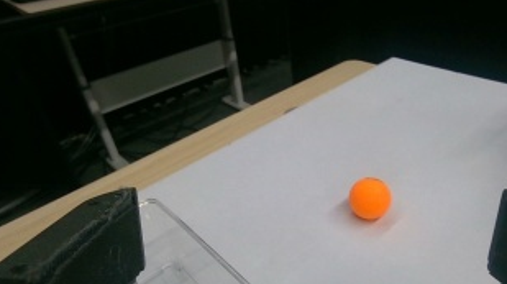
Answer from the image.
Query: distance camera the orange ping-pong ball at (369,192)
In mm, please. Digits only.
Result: 336
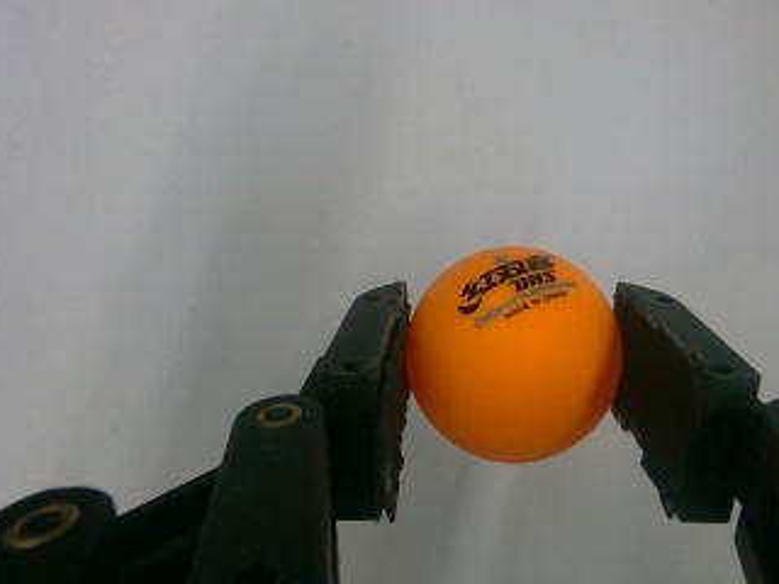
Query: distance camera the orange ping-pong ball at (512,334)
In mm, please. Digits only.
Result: 76
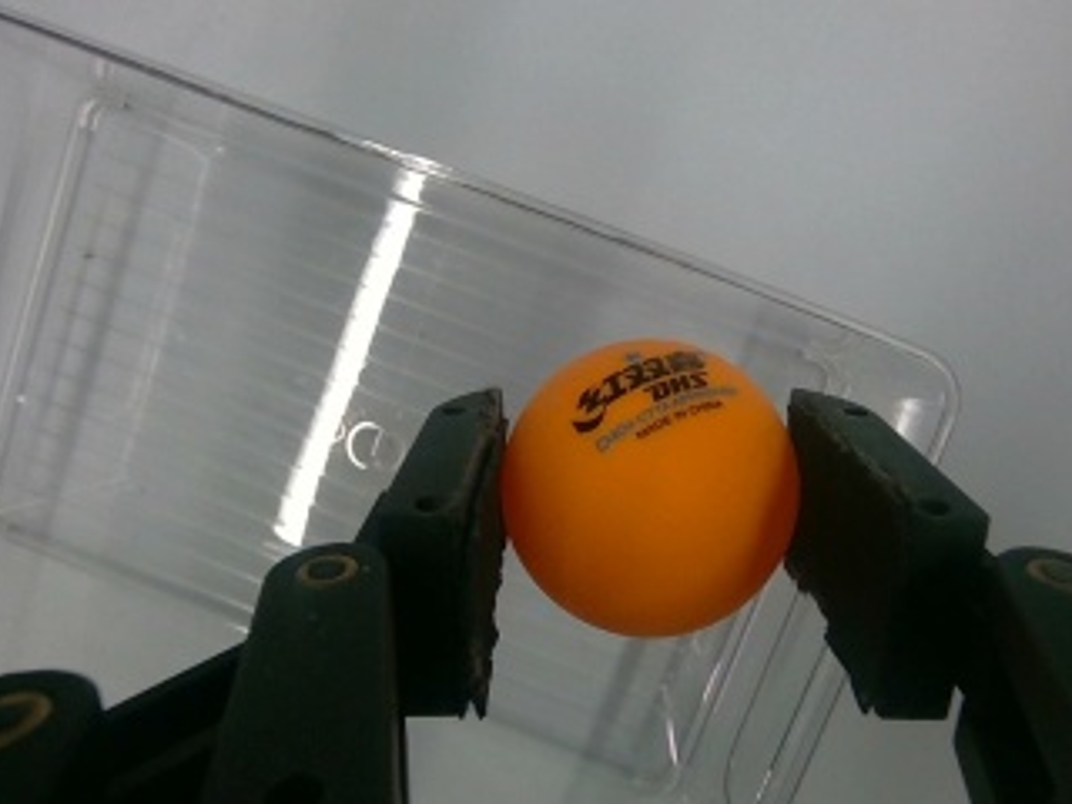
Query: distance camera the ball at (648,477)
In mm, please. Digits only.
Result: 76
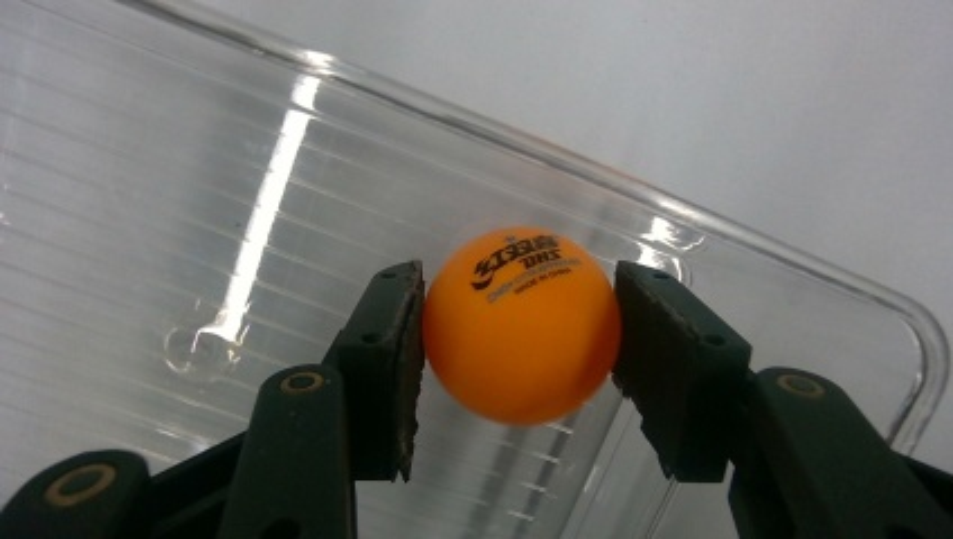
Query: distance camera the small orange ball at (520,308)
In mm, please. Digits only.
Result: 76
